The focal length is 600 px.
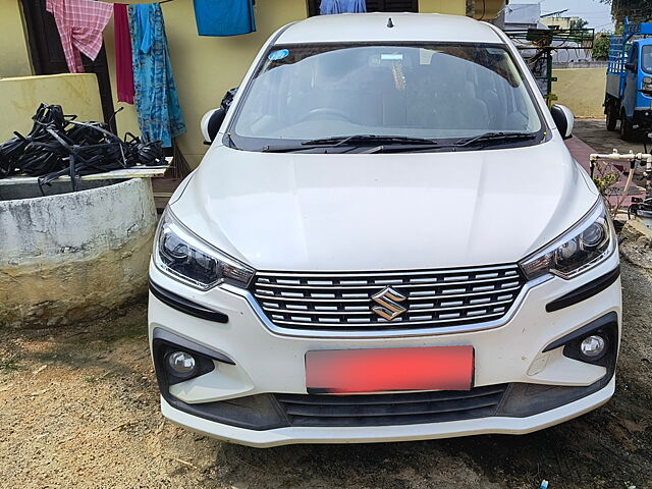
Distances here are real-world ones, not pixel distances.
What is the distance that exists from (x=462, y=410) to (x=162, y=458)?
1.26 m

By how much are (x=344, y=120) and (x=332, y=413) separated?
1493 mm

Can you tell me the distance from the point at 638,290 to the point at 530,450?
6.28 ft

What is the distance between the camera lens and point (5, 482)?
2.41 m

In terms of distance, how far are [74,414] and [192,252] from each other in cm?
124

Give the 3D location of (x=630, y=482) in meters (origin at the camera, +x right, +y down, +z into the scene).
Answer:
(1.13, 0.89, 2.25)

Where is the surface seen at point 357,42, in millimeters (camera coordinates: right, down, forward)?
(171, -1114, 3330)

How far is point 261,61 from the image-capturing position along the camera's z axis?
11.1 ft

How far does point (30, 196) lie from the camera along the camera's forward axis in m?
4.33

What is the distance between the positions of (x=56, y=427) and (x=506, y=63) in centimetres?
290

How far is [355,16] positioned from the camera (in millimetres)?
3891

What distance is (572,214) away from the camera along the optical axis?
2191 millimetres

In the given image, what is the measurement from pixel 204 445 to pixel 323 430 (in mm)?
771

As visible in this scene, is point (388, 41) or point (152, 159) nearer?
point (388, 41)

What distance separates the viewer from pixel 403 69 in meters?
3.20

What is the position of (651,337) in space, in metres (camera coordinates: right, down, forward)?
(1.77, 0.51, 3.28)

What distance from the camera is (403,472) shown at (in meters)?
2.33

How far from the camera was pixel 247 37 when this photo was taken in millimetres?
7215

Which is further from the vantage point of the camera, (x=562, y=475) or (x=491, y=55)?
(x=491, y=55)

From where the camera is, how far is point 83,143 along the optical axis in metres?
4.46

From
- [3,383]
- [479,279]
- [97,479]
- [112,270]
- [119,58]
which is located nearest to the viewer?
[479,279]

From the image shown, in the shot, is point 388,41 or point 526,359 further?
point 388,41

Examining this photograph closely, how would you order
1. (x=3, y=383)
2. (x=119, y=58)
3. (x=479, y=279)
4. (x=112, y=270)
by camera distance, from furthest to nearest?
(x=119, y=58), (x=112, y=270), (x=3, y=383), (x=479, y=279)
